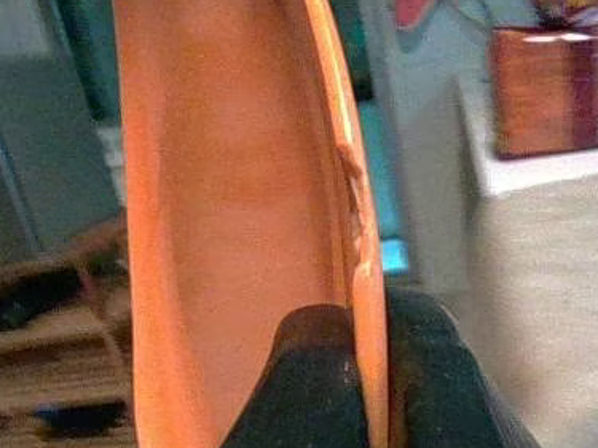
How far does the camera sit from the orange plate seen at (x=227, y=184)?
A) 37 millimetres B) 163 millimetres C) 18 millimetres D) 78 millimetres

B

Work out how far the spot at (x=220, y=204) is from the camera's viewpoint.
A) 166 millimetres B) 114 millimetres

A

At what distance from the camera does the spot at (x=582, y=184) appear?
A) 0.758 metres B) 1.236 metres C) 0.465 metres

C

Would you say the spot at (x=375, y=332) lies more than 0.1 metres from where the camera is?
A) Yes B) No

B

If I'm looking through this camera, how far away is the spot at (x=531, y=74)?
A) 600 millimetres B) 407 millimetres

A

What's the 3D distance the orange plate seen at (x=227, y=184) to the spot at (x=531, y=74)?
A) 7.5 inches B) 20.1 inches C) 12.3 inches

B

